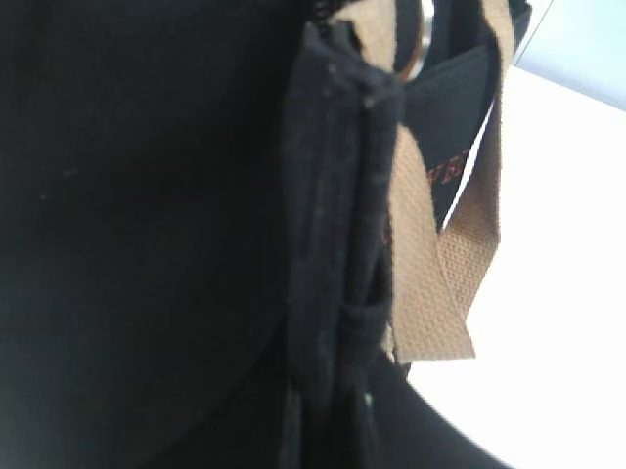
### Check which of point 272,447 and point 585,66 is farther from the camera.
point 585,66

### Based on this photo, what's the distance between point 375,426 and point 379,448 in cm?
about 0.6 cm

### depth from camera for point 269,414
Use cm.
about 7.5 cm

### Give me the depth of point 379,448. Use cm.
about 6.5 cm

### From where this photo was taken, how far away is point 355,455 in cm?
about 6.4 cm

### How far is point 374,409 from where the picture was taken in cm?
about 7.6 cm

